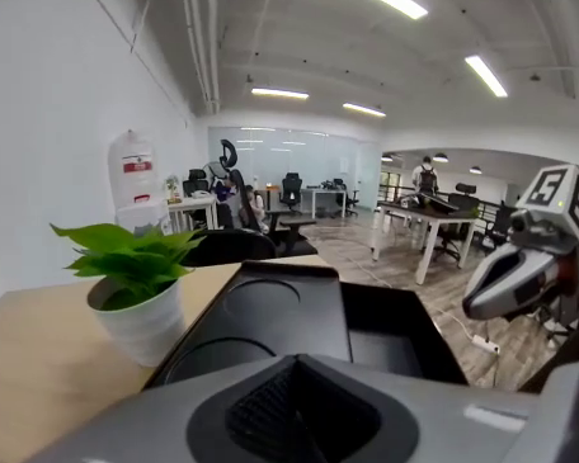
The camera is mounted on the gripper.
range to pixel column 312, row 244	2.959 m
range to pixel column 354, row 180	5.505 m
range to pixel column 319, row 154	5.067 m
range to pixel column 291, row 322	0.158 m
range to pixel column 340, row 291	0.213 m
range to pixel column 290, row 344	0.132 m
